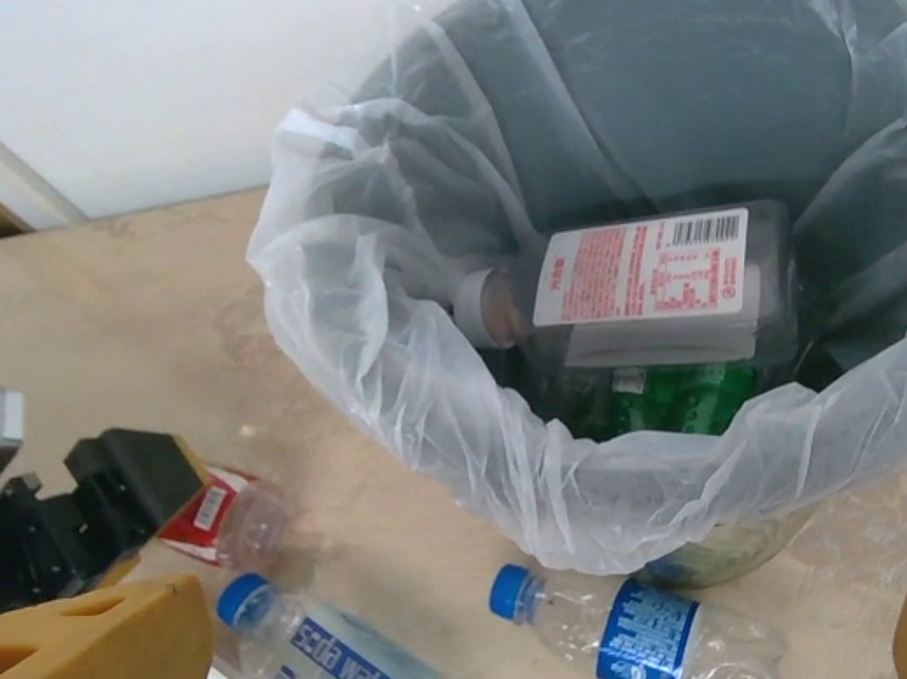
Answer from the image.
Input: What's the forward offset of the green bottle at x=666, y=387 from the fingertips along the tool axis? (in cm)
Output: 21.1
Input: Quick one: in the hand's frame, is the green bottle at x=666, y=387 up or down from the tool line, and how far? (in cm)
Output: down 8.1
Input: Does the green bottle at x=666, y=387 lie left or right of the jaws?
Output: right
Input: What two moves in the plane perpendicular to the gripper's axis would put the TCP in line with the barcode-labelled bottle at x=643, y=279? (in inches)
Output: right 1.5; down 1.1
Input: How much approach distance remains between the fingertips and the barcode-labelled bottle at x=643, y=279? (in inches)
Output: 8.3
